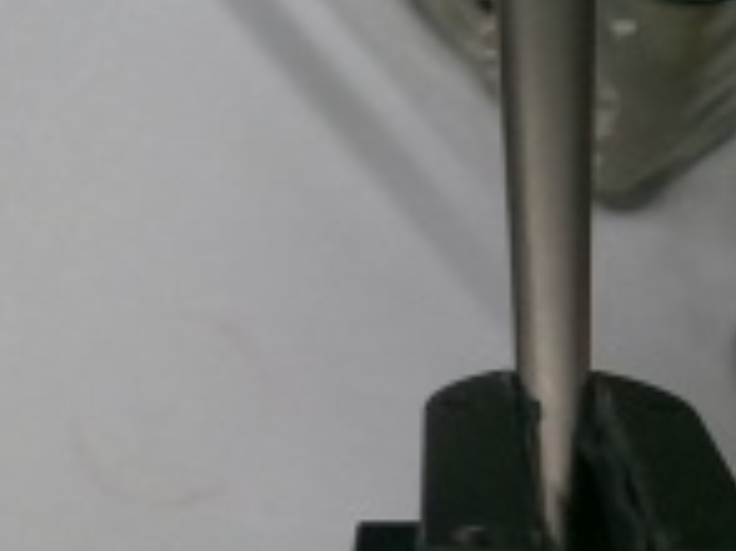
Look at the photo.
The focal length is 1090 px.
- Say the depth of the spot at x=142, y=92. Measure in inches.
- 9.4 inches
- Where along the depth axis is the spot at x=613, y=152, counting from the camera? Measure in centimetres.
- 20.6 centimetres
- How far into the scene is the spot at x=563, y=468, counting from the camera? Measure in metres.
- 0.091 metres
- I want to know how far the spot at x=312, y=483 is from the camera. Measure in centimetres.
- 20.6 centimetres
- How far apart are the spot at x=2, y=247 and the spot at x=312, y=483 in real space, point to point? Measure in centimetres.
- 8.2 centimetres
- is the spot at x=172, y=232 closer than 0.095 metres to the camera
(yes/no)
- no
